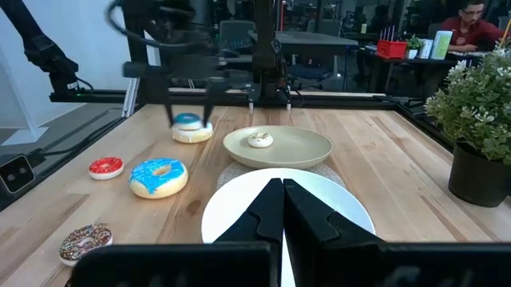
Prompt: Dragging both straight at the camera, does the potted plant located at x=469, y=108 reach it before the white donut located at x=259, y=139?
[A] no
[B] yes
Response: B

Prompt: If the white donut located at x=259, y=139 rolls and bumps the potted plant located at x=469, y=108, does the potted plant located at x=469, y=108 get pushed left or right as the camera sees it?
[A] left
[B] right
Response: B

